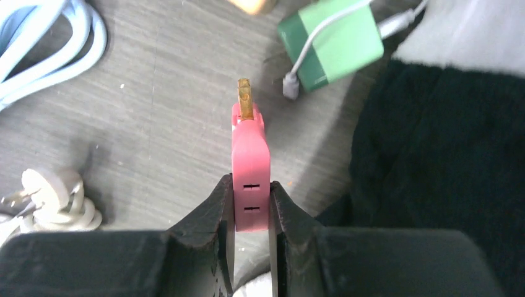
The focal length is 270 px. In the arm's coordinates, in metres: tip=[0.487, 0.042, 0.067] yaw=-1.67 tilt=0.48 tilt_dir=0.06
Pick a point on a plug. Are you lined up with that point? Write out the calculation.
Plug: pixel (290, 81)
Where the gripper would land: (253, 184)
Gap right in the image ≈ 0.019 m
Gap up in the image ≈ 0.050 m
Image right, in the arm's axes = (cos(yaw), sin(yaw)) = (cos(-1.67), sin(-1.67)) = (-0.099, -0.995)
Image up, in the arm's axes = (-sin(yaw), cos(yaw)) = (0.995, -0.099)
Move = gap right * image right + gap up * image up = 0.019 * (-0.099, -0.995) + 0.050 * (0.995, -0.099) = (0.048, -0.024) m
New position = tip + move = (0.487, 0.042) + (0.048, -0.024) = (0.535, 0.018) m
Distance to move = sqrt(0.048^2 + (-0.024)^2) = 0.054 m
Lined up (within 0.02 m)? 0.054 >= 0.02, so no
